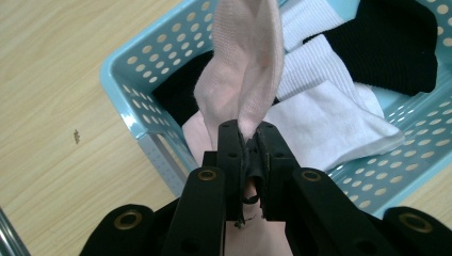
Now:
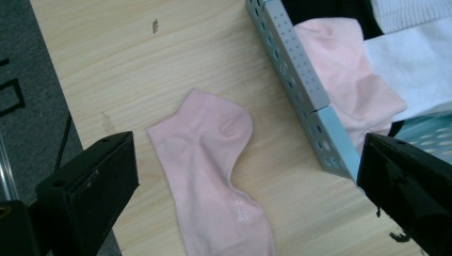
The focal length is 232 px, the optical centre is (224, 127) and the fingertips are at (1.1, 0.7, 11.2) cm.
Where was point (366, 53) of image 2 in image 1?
[268, 121]
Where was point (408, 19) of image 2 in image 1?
[299, 80]
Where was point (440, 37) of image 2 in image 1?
[325, 99]
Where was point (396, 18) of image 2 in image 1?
[288, 80]
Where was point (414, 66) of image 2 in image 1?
[310, 127]
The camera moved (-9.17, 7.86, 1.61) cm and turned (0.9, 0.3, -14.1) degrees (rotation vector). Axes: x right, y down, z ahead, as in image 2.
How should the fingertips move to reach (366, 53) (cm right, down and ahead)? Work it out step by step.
In image 1: (268, 121)
Lens distortion: small
Without the rotation = (268, 121) rotated by (-0.9, -0.3, 14.1) degrees = (266, 135)
Parallax in x = 266 - 366 = -100 px
Pixels from centre = 266 - 224 = 42 px
Depth = (focal length * move right - pixels from centre * move ahead) / parallax = (232 * (-9.17) - 42 * 1.61) / (-100) = (-2127.44 - 67.62) / (-100) = -2195.06 / (-100) = 22.0 cm
Right of the camera ~ 13.6 cm
Down from the camera ~ -7.1 cm
Offset = (right, down, depth) - fingertips = (13.6, -7.1, 22.0) - (1.1, 0.7, 11.2) = (12.5, -7.8, 10.8) cm
Between the fingers? no
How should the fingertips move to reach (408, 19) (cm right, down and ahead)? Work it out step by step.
In image 1: (299, 80)
Lens distortion: small
Without the rotation = (299, 80) rotated by (-0.9, -0.3, 14.1) degrees = (306, 103)
Parallax in x = 306 - 408 = -102 px
Pixels from centre = 306 - 224 = 82 px
Depth = (focal length * move right - pixels from centre * move ahead) / parallax = (232 * (-9.17) - 82 * 1.61) / (-102) = (-2127.44 - 132.02) / (-102) = -2259.46 / (-102) = 22.2 cm
Right of the camera ~ 17.8 cm
Down from the camera ~ -10.5 cm
Offset = (right, down, depth) - fingertips = (17.8, -10.5, 22.2) - (1.1, 0.7, 11.2) = (16.7, -11.2, 11.0) cm
Between the fingers? no
